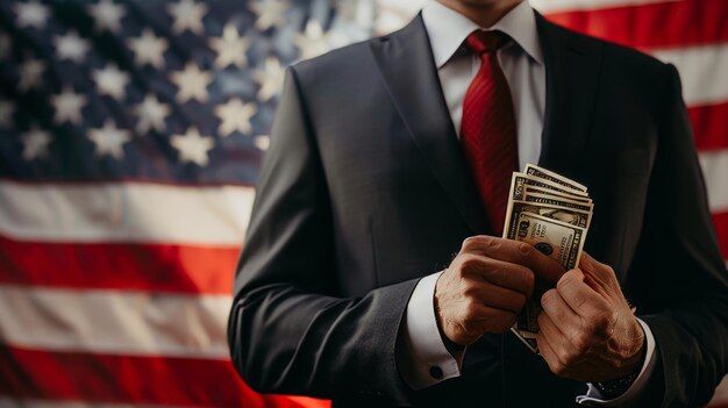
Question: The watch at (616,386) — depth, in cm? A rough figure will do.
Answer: 129

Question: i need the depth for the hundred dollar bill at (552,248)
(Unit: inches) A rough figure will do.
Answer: 48

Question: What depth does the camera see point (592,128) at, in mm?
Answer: 1378

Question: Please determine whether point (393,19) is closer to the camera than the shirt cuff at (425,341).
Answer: no

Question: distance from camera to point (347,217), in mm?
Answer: 1388

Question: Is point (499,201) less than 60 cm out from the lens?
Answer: no

